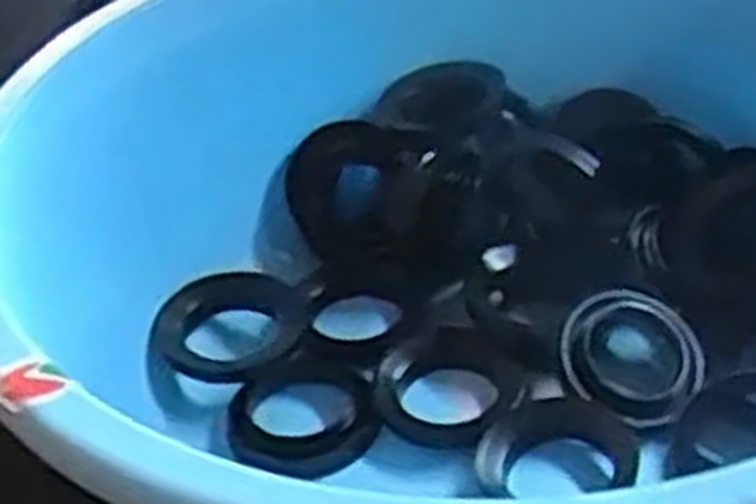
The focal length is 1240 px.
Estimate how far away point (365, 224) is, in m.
0.563
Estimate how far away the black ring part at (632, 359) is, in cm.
49.7
